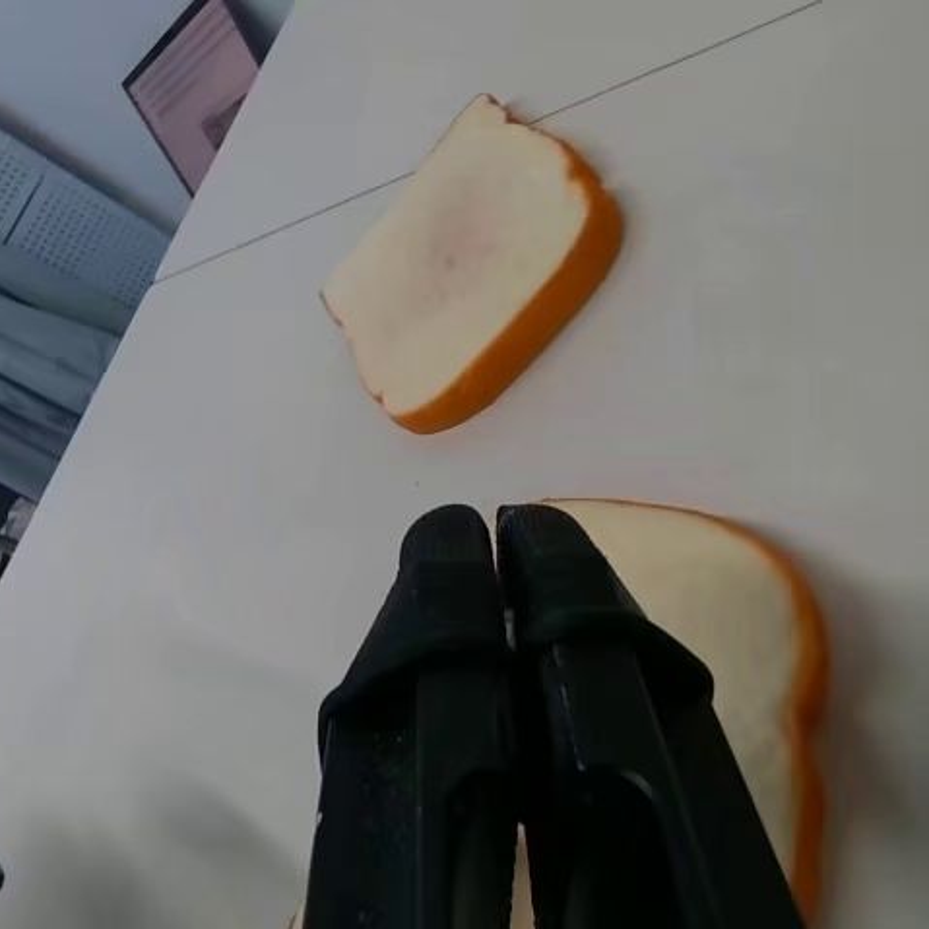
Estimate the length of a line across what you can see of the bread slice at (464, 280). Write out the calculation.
Physical size ≈ 10.6 cm
Endpoints: (373, 395), (570, 148)
Apparent size = √((570 - 373)² + (395 - 148)²) = 316 px
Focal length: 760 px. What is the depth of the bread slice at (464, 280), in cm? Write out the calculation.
Depth = focal length × physical size / apparent size = 760 × 10.6 / 316 = 25.5 cm
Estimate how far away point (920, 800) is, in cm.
11.6
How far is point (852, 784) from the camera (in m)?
0.124
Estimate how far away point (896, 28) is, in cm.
18.7
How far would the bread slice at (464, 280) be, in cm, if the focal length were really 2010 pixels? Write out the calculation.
Depth = focal length × physical size / apparent size = 2010 × 10.6 / 316 = 67.4 cm
